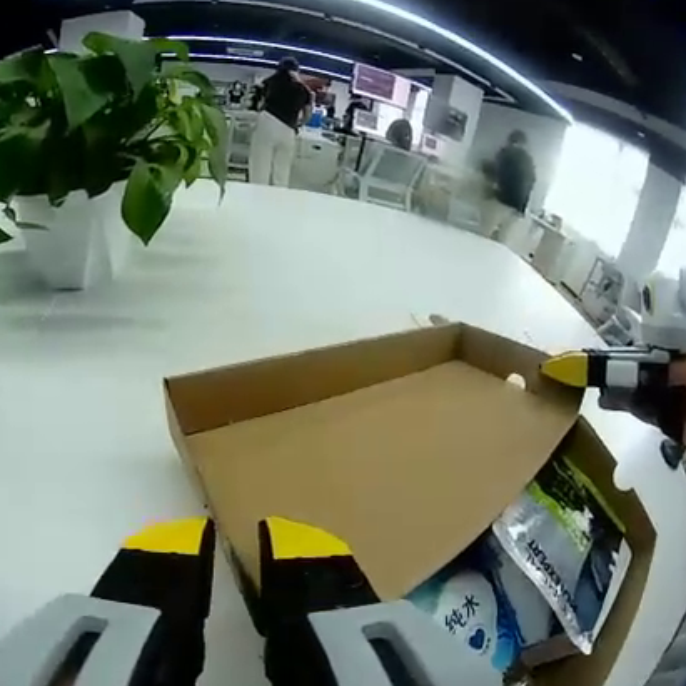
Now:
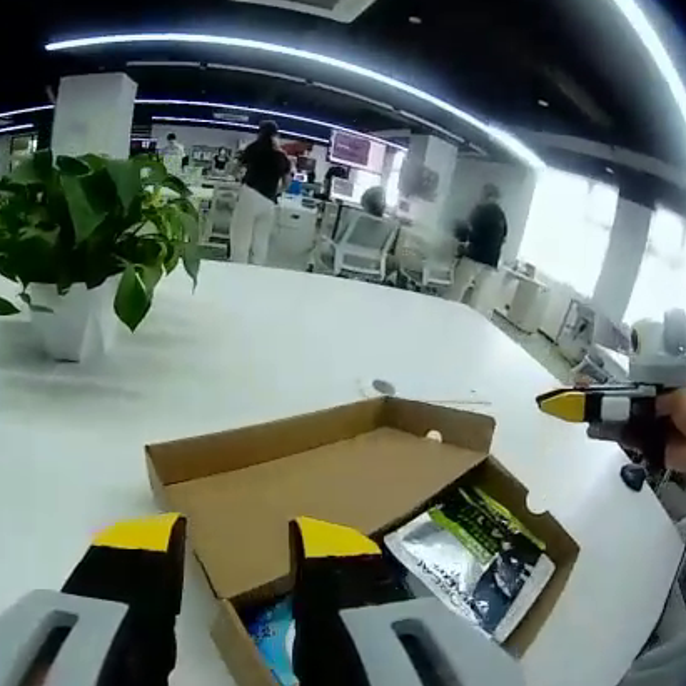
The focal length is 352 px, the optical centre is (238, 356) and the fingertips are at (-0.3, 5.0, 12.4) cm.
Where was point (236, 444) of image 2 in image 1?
[273, 377]
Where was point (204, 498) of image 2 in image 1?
[236, 450]
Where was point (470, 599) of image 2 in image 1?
[570, 595]
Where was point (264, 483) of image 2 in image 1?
[312, 429]
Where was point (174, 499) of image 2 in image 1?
[198, 452]
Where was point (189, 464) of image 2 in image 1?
[216, 406]
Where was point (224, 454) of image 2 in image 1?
[259, 391]
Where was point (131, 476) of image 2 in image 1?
[147, 427]
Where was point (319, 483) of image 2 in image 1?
[381, 433]
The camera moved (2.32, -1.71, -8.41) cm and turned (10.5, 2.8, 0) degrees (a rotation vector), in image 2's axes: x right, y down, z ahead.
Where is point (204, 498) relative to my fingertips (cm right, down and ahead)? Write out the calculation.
In image 1: (236, 450)
Lens distortion: too large to triangulate
Depth by eye: about 27.1 cm
Right of the camera: about -2.8 cm
Down from the camera: about 11.6 cm
From the fingertips = (right, down, depth) - fingertips = (-2.8, 11.6, 27.1) - (-0.3, 5.0, 12.4) = (-2.5, 6.6, 14.7) cm
Would the fingertips close on that exact spot? no
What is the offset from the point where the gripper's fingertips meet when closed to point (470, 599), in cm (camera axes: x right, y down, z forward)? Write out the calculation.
In image 1: (570, 595)
Lens distortion: too large to triangulate
Depth by eye: about 16.1 cm
Right of the camera: about 16.3 cm
Down from the camera: about 17.0 cm
From the fingertips = (right, down, depth) - fingertips = (16.3, 17.0, 16.1) - (-0.3, 5.0, 12.4) = (16.6, 12.0, 3.7) cm
Would the fingertips close on that exact spot? no
